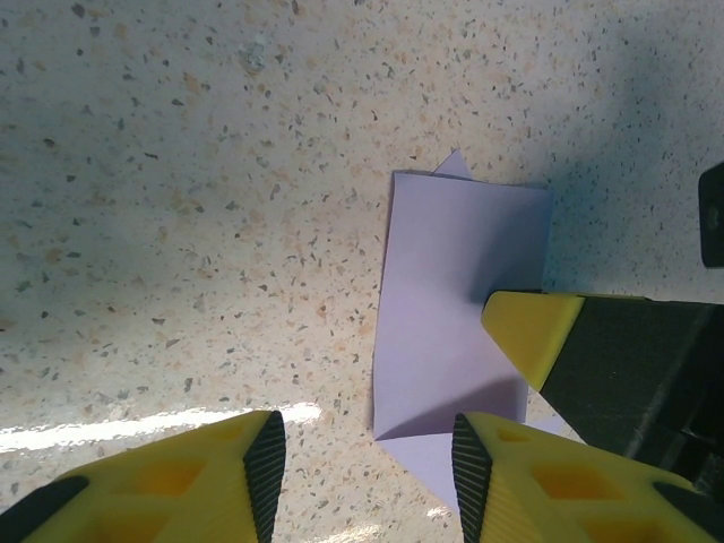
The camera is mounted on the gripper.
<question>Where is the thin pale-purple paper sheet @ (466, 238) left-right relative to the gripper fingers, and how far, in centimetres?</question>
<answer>Right by 4.0 cm</answer>
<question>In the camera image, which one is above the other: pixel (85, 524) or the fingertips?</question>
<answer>The fingertips</answer>
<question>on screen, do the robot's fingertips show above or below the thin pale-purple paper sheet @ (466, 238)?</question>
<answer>Below</answer>
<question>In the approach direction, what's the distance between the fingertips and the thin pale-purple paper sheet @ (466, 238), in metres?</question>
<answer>0.101 m</answer>
